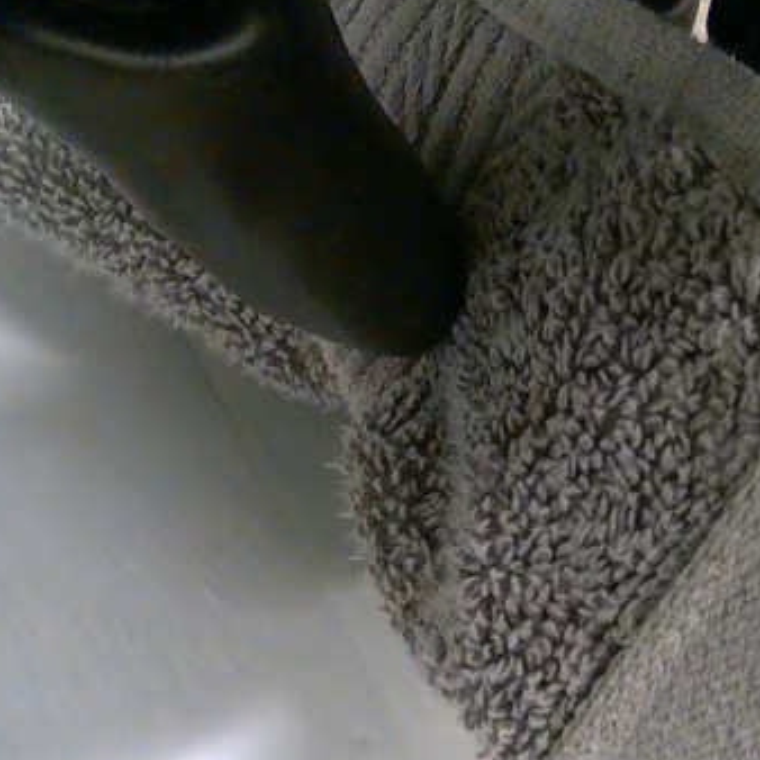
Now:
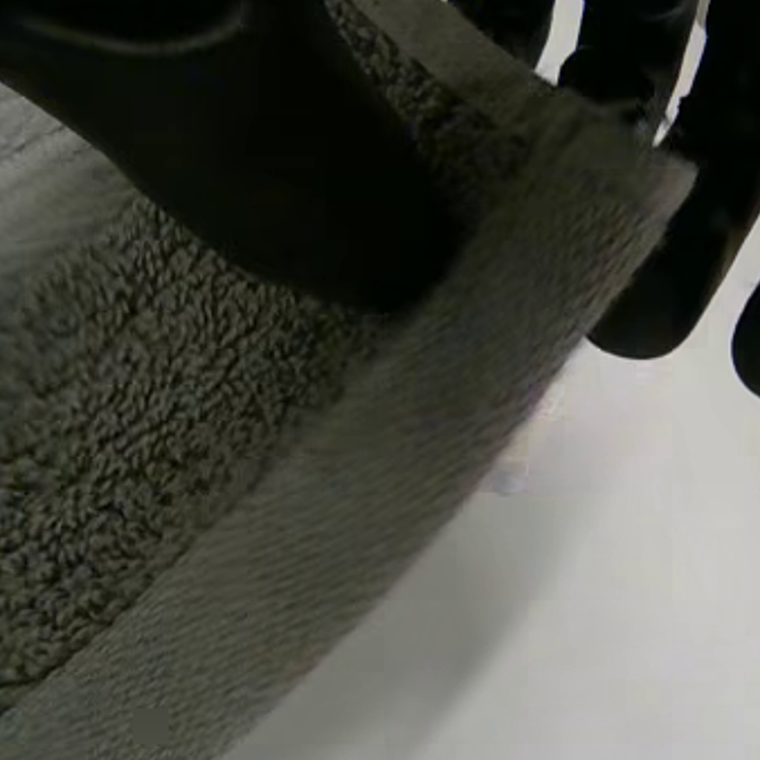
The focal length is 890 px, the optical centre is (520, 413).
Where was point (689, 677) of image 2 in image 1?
out of view
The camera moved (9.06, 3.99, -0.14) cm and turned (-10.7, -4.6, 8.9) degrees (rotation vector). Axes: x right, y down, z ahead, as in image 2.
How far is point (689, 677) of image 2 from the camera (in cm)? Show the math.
In image 1: out of view, so can't triangulate
Estimated depth ~ 25.4 cm
